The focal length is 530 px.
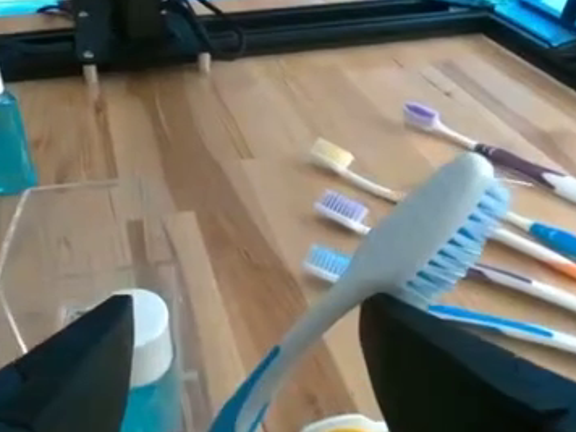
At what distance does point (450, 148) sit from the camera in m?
0.413

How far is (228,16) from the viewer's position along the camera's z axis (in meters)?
0.550

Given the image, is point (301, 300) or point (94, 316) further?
point (301, 300)

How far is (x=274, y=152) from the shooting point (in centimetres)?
39.2

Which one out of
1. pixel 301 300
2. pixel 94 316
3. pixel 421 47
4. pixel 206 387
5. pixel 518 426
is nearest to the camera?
pixel 518 426

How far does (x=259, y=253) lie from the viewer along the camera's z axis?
0.310 metres

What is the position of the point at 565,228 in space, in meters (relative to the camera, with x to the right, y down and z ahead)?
(0.168, 0.008, 0.351)

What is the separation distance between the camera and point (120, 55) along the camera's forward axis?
1.513ft

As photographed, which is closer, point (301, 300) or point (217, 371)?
point (217, 371)

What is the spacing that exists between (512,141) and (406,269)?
0.359 m

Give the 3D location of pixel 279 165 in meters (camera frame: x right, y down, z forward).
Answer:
(-0.008, -0.036, 0.380)

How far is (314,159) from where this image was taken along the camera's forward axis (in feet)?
1.245

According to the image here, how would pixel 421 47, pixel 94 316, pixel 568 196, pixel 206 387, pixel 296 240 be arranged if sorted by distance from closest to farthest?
pixel 94 316
pixel 206 387
pixel 296 240
pixel 568 196
pixel 421 47

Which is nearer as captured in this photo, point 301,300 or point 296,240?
point 301,300

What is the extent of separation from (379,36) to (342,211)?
29.8 cm

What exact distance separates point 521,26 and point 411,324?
56.3cm

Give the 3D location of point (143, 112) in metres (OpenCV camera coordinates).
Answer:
(-0.121, -0.086, 0.425)

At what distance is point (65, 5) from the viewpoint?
1.862ft

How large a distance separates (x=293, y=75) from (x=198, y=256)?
252mm

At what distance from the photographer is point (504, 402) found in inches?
2.69

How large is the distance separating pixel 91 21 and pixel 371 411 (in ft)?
1.432

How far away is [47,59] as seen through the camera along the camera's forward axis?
1.484ft
